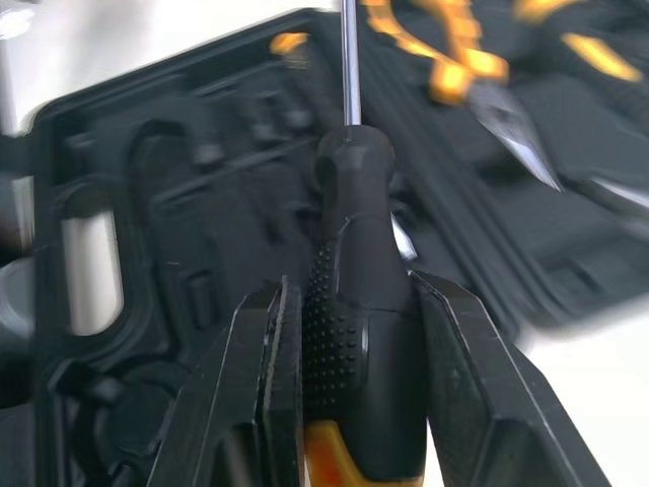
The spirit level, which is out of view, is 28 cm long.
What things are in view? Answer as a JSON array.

["screwdriver", "gripper fingers", "open tool case", "pliers", "white surface"]

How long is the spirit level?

The spirit level is 28 cm long.

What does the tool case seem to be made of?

Black plastic

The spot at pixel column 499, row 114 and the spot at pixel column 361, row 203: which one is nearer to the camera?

The spot at pixel column 361, row 203, it seems.

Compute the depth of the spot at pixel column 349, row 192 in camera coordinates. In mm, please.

95 mm, roughly.

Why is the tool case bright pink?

The tool case isn't pink; it's black.

